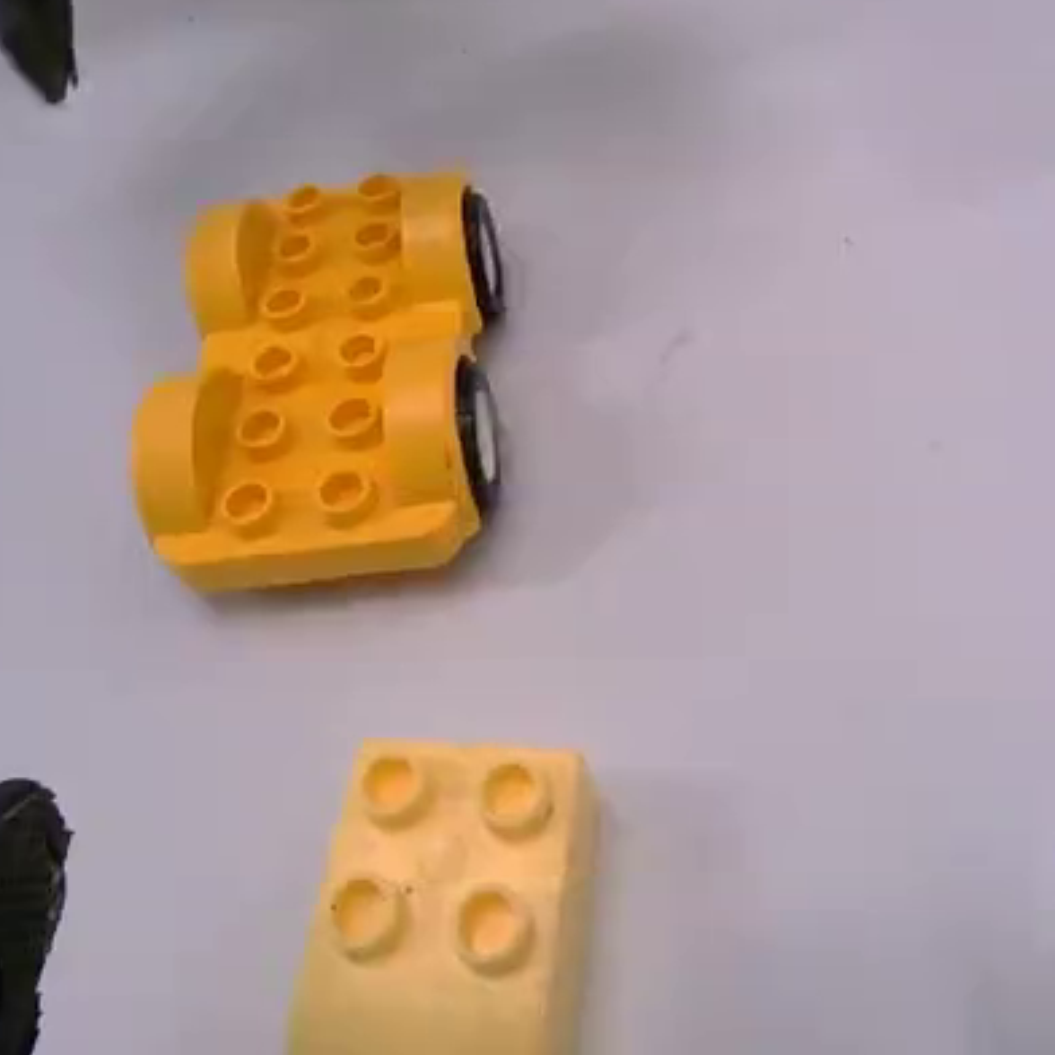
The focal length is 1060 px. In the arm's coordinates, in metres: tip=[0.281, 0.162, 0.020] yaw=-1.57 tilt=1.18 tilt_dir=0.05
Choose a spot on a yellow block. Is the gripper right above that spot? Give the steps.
Yellow block: at (488, 854)
Spot straight below the gripper: (637, 1011)
Gap right in the picture ~ -0.017 m
Gap up in the picture ~ 0.014 m
Picture right, in the arm's axes = (cos(yaw), sin(yaw)) = (cos(-1.57), sin(-1.57)) = (0.001, -1.000)
Picture up, in the arm's axes = (-sin(yaw), cos(yaw)) = (1.000, 0.001)
Move = gap right * picture right + gap up * picture up = -0.017 * (0.001, -1.000) + 0.014 * (1.000, 0.001) = (0.014, 0.017) m
Goal = tip + move = (0.281, 0.162) + (0.014, 0.017) = (0.295, 0.179) m
Length of the move = sqrt(0.014**2 + 0.017**2) = 0.022 m
Lined up (within 0.02 m)? 0.022 >= 0.02, so no
